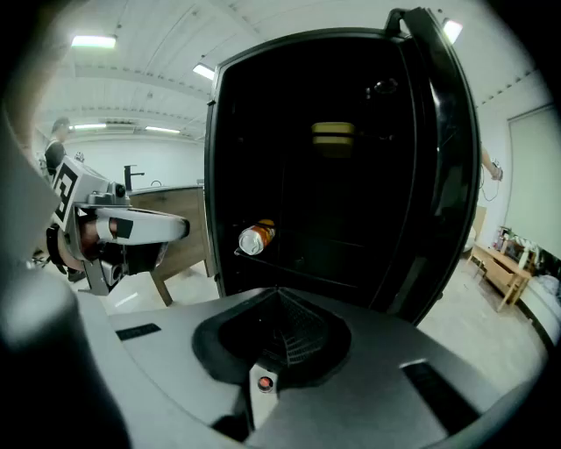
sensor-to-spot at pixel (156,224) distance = 0.10 meters.
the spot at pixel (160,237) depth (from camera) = 0.11 meters.
